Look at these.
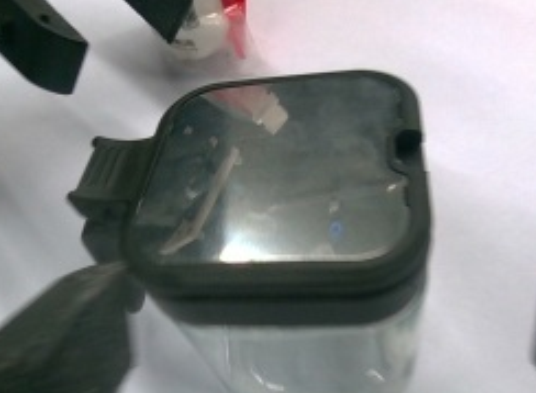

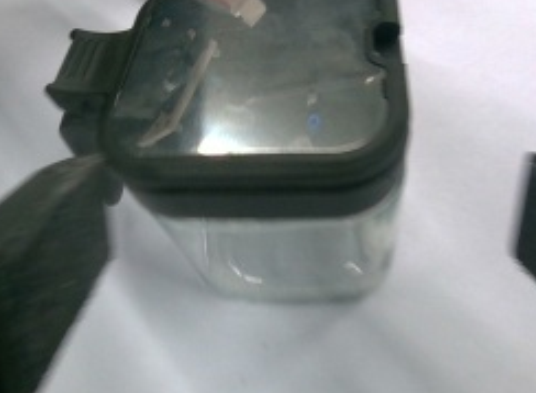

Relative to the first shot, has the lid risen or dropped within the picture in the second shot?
risen

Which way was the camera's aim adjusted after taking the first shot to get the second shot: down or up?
down

